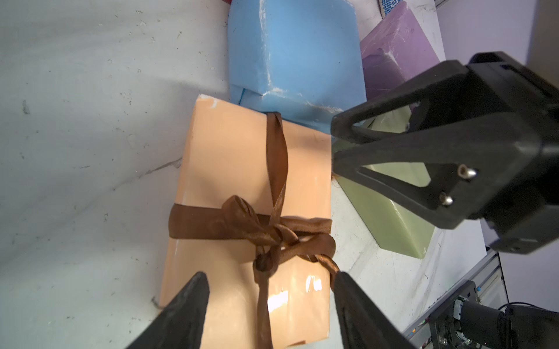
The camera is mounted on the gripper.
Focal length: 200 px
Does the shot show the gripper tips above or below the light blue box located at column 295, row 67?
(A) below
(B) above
A
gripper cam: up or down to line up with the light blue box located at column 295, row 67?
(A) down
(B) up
B
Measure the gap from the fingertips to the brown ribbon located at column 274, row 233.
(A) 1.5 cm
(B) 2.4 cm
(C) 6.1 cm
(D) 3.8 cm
D
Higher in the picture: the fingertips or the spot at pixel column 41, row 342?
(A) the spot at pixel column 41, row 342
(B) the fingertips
B
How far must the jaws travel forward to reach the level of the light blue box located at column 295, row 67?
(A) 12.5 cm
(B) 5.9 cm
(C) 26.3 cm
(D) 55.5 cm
A
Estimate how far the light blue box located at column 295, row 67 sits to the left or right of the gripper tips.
1.8 cm to the right.
